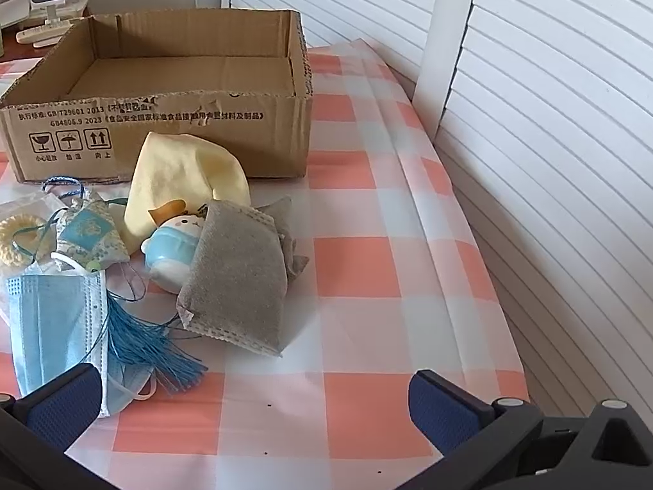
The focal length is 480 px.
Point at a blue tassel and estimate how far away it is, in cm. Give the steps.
Position in the image: (136, 340)
Edges: (108, 322), (201, 377)
Span in pixels = √((201 − 108)² + (377 − 322)²) = 108 px
True span ≈ 6.0 cm
Distance from the camera = focal length × true span ÷ span in pixels = 480 × 6.0 ÷ 108 = 26.7 cm
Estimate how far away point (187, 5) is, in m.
1.081
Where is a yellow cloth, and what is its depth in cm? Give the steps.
Position in the image: (189, 168)
Edges: (128, 198), (233, 155)
Span in pixels = √((233 − 128)² + (198 − 155)²) = 113 px
True span ≈ 8.0 cm
Distance from the camera = focal length × true span ÷ span in pixels = 480 × 8.0 ÷ 113 = 34.0 cm
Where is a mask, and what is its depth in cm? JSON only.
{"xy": [57, 311], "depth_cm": 24.8}
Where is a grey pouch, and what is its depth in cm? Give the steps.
Position in the image: (232, 296)
Edges: (195, 254), (288, 280)
Span in pixels = √((288 − 195)² + (280 − 254)²) = 97 px
True span ≈ 5.8 cm
Distance from the camera = focal length × true span ÷ span in pixels = 480 × 5.8 ÷ 97 = 28.7 cm
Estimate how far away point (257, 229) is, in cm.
30.3
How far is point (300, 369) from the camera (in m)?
0.269
